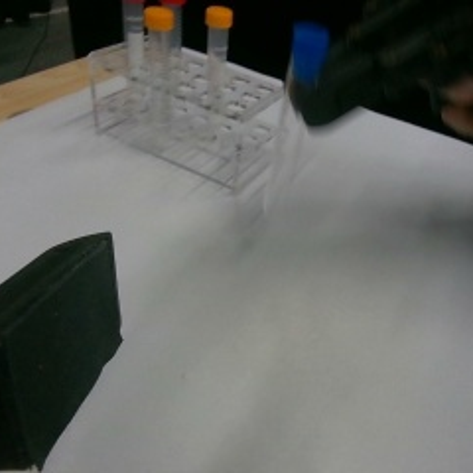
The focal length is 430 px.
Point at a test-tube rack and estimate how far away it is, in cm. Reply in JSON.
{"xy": [213, 138], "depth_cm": 35.4}
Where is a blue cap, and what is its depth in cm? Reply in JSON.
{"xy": [310, 44], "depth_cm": 19.4}
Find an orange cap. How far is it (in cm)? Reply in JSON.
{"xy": [213, 22], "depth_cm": 34.5}
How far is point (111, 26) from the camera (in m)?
1.384
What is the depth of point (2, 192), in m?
0.322
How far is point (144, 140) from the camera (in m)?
0.397
